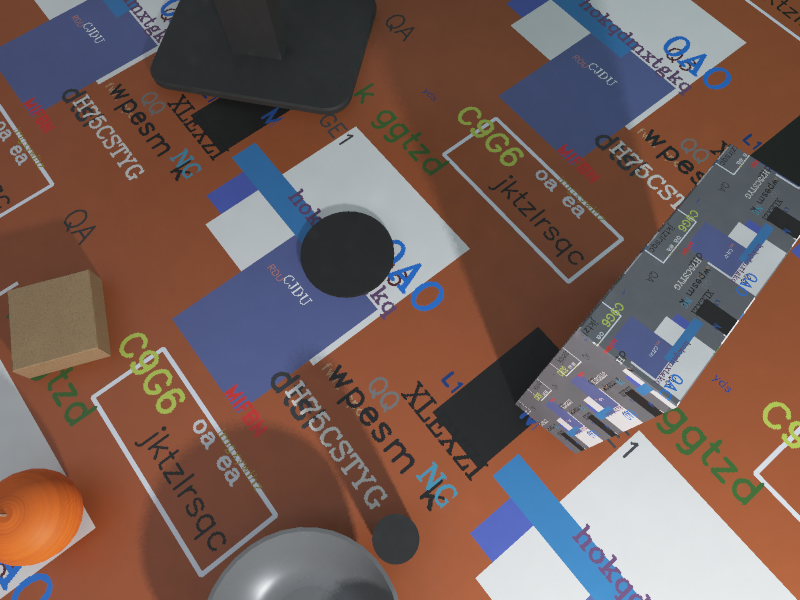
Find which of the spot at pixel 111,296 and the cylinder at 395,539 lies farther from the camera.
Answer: the spot at pixel 111,296
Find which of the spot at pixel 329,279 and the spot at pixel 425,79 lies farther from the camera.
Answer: the spot at pixel 425,79
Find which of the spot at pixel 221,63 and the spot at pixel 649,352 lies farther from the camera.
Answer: the spot at pixel 221,63
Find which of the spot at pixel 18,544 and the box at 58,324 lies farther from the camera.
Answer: the box at 58,324
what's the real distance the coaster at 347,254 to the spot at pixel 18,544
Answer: 0.338 m
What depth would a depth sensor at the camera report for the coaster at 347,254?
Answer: 0.563 m
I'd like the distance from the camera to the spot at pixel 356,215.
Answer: 0.578 m
